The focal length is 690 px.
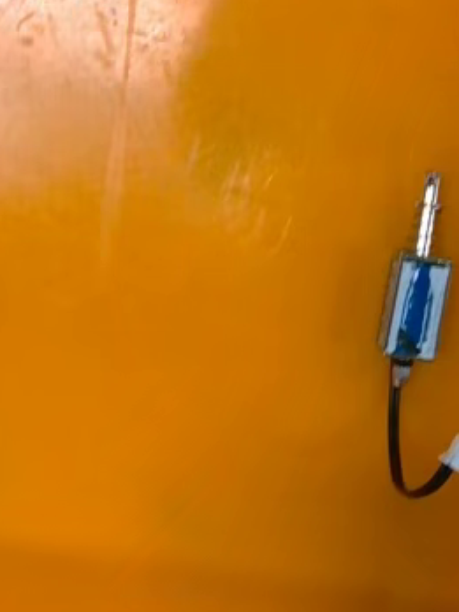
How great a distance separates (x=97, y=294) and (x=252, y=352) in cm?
5.0

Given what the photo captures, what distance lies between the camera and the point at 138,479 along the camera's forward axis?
0.744ft

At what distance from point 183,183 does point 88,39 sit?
0.05 metres

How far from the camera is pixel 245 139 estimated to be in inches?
8.00

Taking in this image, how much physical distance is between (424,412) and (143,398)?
0.09 meters

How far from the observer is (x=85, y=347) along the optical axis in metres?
0.22

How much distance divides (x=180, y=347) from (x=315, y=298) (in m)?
0.04

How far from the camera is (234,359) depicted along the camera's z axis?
0.712 ft

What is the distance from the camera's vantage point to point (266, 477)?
225 millimetres

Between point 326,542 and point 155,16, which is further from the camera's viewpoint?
point 326,542

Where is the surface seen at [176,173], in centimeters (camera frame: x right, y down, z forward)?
(-1.5, -3.8, 20.6)

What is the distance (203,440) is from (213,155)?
3.51 inches

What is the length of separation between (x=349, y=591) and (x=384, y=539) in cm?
2.4

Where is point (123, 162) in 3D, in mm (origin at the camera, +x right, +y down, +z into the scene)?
(-30, -41, 206)

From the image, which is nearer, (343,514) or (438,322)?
(438,322)

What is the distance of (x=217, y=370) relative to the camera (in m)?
0.22

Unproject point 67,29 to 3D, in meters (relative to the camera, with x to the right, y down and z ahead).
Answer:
(-0.044, -0.076, 0.199)

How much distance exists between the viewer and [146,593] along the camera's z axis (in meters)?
0.23

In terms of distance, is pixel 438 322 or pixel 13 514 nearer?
pixel 438 322

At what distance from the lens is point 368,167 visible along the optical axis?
20.3 centimetres

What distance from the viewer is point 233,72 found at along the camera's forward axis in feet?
0.66
